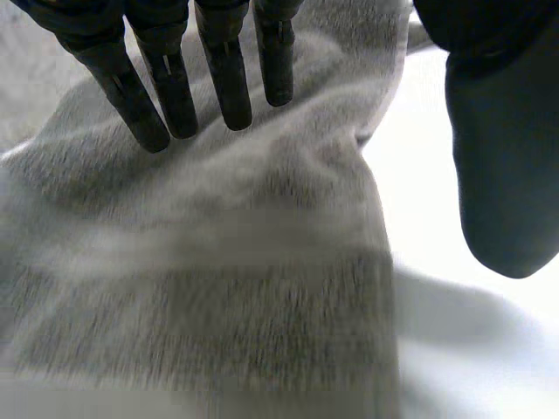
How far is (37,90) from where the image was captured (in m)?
0.592

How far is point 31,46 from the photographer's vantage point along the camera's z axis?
57.5 centimetres
